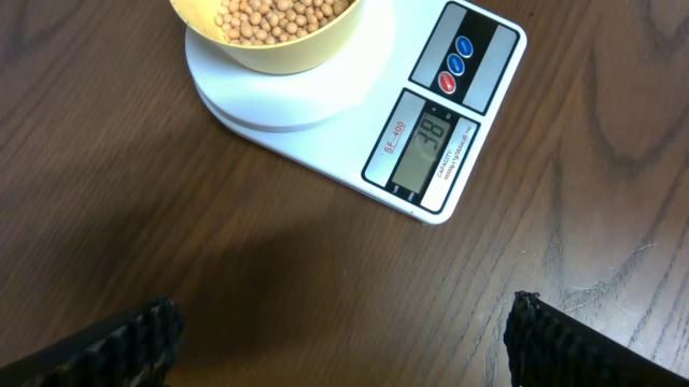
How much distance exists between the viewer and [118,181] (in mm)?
258

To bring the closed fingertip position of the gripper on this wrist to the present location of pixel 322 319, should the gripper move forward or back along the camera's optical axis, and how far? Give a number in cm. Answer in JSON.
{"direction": "forward", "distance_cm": 12.8}

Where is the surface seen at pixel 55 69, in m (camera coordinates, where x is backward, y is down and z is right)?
(-0.286, -0.103, -0.241)

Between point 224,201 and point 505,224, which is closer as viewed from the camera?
point 505,224

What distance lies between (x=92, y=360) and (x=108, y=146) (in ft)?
0.819

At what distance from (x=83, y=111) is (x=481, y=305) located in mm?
328

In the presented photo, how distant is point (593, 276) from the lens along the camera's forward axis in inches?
8.38

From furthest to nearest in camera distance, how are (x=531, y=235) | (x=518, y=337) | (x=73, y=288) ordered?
(x=73, y=288)
(x=531, y=235)
(x=518, y=337)

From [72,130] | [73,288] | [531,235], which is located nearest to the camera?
[531,235]

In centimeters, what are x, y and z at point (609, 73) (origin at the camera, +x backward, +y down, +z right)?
(-24.0, -8.4, 18.2)

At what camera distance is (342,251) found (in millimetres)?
231

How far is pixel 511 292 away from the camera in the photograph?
0.216 m

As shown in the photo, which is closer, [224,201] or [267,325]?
[267,325]

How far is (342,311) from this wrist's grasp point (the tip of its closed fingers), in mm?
134

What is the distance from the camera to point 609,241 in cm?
21.7

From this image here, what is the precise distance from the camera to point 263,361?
0.221 meters

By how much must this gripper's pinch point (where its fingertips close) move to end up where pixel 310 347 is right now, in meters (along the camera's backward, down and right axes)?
(-0.125, 0.063, -0.022)

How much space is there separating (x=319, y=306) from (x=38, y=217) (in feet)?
0.730

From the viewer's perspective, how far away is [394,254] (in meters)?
0.228

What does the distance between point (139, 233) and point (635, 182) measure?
337 millimetres

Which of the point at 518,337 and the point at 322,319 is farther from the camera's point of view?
the point at 322,319

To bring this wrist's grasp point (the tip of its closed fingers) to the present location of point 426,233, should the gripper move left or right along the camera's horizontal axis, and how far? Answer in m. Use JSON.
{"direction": "right", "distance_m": 0.053}

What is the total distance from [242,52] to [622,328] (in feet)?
0.880

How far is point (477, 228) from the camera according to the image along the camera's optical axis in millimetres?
226

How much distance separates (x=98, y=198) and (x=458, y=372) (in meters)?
0.276

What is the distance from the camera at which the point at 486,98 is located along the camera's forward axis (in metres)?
0.229

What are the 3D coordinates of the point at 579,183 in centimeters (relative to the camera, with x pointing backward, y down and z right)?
(-22.6, -0.7, 15.2)
